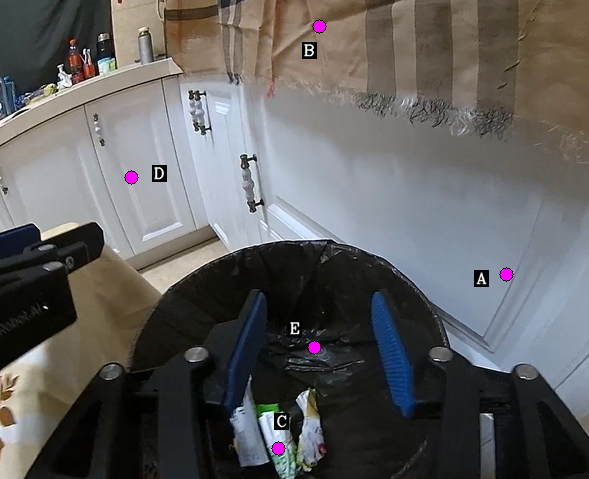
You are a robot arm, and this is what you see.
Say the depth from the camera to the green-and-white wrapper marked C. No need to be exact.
24 cm.
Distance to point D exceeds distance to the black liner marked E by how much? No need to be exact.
63 cm.
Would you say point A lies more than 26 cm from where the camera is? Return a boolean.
False
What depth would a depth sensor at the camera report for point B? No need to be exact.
19 cm.
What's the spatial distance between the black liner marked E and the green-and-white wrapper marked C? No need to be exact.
13 cm.
